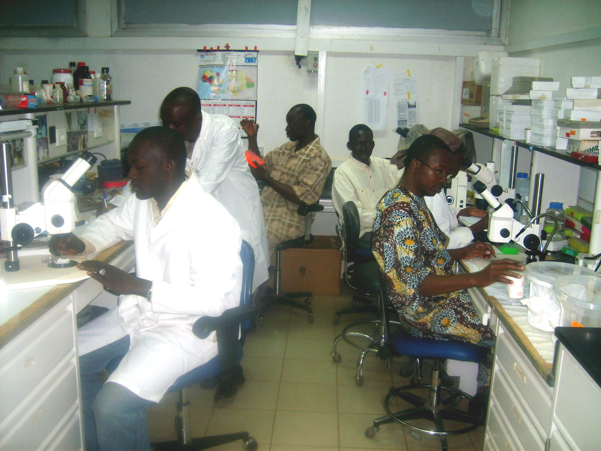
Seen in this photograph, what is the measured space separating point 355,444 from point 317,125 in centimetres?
265

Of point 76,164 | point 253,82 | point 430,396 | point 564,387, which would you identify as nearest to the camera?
point 564,387

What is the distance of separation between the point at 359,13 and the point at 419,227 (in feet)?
8.91

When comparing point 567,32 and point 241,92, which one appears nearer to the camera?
point 567,32

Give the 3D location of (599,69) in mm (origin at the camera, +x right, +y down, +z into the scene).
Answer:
(1552, -806, 2555)

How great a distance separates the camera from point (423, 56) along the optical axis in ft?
13.0

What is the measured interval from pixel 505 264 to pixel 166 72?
3.32 metres

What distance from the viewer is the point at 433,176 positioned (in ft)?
6.01

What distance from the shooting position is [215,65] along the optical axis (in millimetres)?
3982

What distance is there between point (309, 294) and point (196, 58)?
213cm

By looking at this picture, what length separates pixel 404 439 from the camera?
2.09 meters

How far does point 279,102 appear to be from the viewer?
406 centimetres

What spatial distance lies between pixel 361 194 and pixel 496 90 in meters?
1.09

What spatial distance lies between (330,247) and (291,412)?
60.7 inches

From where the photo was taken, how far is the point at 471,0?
3.93 meters

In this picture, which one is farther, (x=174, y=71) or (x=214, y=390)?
(x=174, y=71)

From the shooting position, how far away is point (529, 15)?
11.6 ft

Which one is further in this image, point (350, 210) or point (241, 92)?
point (241, 92)

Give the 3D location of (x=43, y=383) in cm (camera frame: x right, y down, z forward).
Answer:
(-74, 45, 141)

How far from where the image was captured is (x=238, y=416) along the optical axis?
7.29 feet

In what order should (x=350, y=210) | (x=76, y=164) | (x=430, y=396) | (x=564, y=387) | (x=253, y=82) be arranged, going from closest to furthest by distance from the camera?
(x=564, y=387) < (x=76, y=164) < (x=430, y=396) < (x=350, y=210) < (x=253, y=82)

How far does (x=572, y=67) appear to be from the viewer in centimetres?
289

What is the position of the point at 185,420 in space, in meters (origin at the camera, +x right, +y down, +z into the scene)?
(-0.43, 0.74, 1.86)
